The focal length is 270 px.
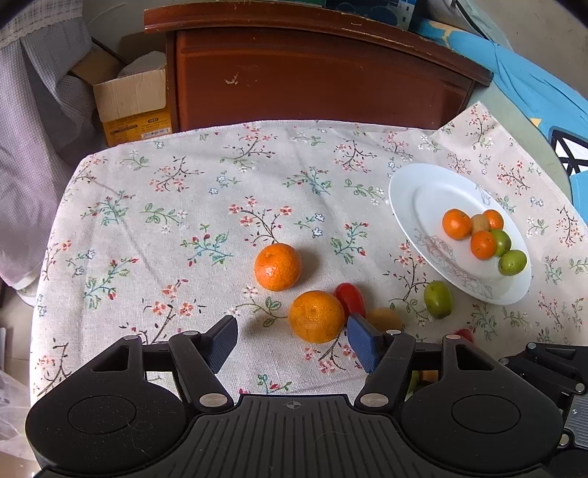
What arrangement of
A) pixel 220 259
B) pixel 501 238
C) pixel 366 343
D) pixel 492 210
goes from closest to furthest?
pixel 366 343, pixel 220 259, pixel 501 238, pixel 492 210

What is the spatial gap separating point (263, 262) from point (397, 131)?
0.331 metres

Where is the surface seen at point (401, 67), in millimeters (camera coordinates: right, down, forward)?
(144, -253, 287)

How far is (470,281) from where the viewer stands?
216 mm

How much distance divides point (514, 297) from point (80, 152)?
64.7 cm

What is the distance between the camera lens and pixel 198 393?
62 millimetres

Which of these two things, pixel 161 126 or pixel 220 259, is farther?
pixel 161 126

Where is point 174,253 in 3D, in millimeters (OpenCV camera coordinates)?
(-96, 0, 203)

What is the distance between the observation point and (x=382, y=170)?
12.37 inches

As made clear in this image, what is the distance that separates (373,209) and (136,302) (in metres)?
0.232

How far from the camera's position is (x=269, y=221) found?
0.776 feet

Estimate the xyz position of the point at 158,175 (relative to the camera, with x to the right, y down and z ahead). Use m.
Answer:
(-0.143, -0.083, 0.255)

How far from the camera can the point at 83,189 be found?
0.223 meters

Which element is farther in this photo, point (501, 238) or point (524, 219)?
point (524, 219)

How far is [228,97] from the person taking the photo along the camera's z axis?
0.919ft

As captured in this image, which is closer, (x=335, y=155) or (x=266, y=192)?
(x=266, y=192)

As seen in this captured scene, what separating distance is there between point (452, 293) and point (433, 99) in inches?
12.37

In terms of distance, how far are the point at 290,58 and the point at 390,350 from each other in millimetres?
311

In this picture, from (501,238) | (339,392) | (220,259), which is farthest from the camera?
(501,238)

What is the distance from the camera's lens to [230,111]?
0.296m

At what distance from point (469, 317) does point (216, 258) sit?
0.219m

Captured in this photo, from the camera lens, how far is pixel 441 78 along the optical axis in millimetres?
309

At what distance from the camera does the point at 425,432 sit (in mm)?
45
